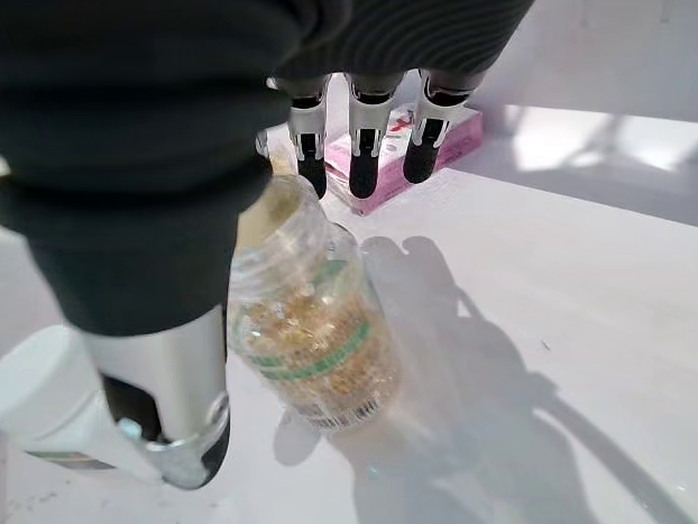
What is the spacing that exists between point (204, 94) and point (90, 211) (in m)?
0.023

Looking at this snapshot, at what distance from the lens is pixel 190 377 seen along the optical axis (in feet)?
0.217

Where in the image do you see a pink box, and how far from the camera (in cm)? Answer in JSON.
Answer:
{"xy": [460, 134], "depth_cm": 25.1}

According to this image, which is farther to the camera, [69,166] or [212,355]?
[212,355]

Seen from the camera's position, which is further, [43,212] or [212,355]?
[212,355]

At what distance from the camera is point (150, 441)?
0.069 m

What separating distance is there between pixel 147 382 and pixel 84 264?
0.025 metres

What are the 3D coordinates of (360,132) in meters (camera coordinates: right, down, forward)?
(0.005, -0.051, 0.137)

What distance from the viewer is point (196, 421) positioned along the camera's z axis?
71mm

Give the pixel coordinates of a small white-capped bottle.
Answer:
[34, 408]

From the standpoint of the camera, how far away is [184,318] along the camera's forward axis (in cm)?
6.1

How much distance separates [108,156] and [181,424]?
5.3 centimetres

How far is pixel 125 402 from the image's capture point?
0.064 meters

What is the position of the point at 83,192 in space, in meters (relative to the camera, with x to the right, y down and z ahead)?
(-0.037, -0.010, 0.048)

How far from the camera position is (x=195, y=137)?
50 mm

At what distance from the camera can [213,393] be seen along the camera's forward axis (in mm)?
73

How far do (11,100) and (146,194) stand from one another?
18 millimetres

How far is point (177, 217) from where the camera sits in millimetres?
52
